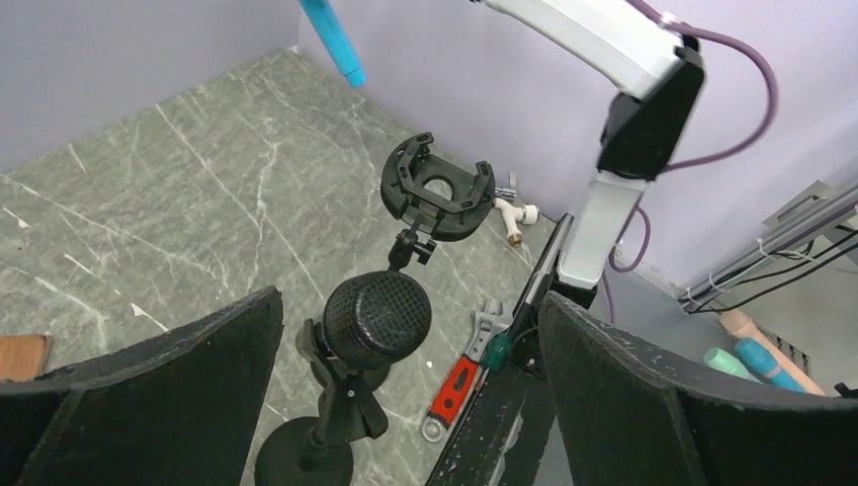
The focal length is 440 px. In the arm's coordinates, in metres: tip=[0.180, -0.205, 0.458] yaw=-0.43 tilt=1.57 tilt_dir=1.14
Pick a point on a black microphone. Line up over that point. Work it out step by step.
Black microphone: pixel (376, 320)
Where the gripper would land: (384, 345)
Error right in the image ≈ -0.005 m
Error up in the image ≈ 0.009 m
Image right, in the arm's axes = (cos(yaw), sin(yaw)) = (cos(-0.43), sin(-0.43)) = (0.909, -0.417)
Image up, in the arm's axes = (-sin(yaw), cos(yaw)) = (0.417, 0.909)
Move = error right × image right + error up × image up = -0.005 × (0.909, -0.417) + 0.009 × (0.417, 0.909) = (-0.001, 0.010) m
Goal = tip + move = (0.180, -0.205) + (-0.001, 0.010) = (0.179, -0.195) m
Length of the move = √((-0.001)² + 0.010²) = 0.010 m
Already lined up (within 0.02 m)? 0.010 < 0.02, so yes
